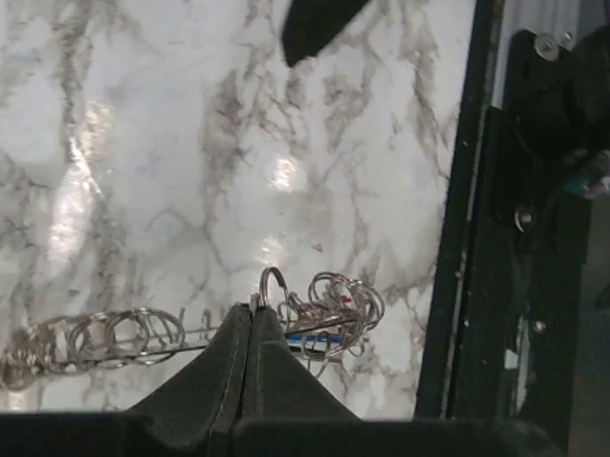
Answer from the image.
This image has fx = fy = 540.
Input: How far do you reckon pixel column 354, row 14 is from pixel column 455, row 110?
A. 18.5 centimetres
B. 4.1 centimetres
C. 8.7 centimetres
D. 39.2 centimetres
Output: D
Input: What distance is pixel column 36, row 284 from the camera at?
A. 18.8 centimetres
B. 5.6 centimetres
C. 34.7 centimetres
D. 10.2 centimetres
Output: C
Input: What distance separates pixel column 100, row 292 from the camera?
A. 16.1 centimetres
B. 24.1 centimetres
C. 36.1 centimetres
D. 54.0 centimetres
Output: C
Input: How much more remote from the camera is pixel column 112, row 2 than pixel column 354, row 14?
A. 11.2 centimetres
B. 7.3 centimetres
C. 17.1 centimetres
D. 26.2 centimetres
Output: D
Input: Could you check if pixel column 455, row 110 is closer to the camera than 73 centimetres?
A. No
B. Yes
Output: B
